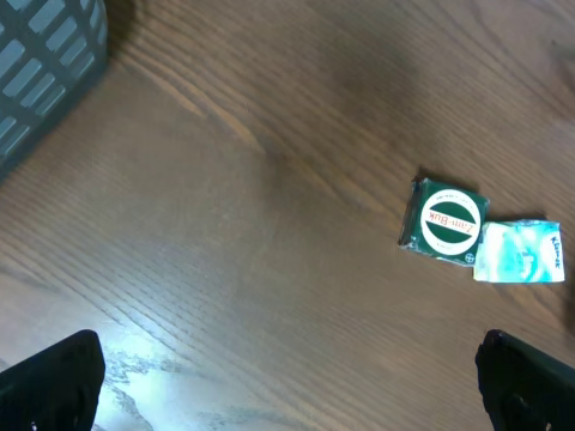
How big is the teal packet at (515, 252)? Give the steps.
Physical span ≈ 7.7 cm
Opposite edges: (477, 252), (562, 252)
Span in the image = 562 − 477 = 85 px
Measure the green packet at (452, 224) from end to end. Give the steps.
Physical span ≈ 6.3 cm
Opposite edges: (406, 211), (479, 232)
Span in the image = √((479 − 406)² + (232 − 211)²) = 76 px
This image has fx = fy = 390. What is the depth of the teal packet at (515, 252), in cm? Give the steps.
Depth = focal length × physical span / span in the image = 390 × 7.7 / 85 = 35.3 cm
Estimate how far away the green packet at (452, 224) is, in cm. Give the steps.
Depth = focal length × physical span / span in the image = 390 × 6.3 / 76 = 32.3 cm
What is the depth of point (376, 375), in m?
0.339
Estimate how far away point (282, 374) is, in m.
0.327
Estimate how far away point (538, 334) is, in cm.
36.4
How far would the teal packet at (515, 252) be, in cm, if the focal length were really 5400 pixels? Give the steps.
Depth = focal length × physical span / span in the image = 5400 × 7.7 / 85 = 489.2 cm
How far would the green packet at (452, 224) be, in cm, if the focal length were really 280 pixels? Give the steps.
Depth = focal length × physical span / span in the image = 280 × 6.3 / 76 = 23.2 cm
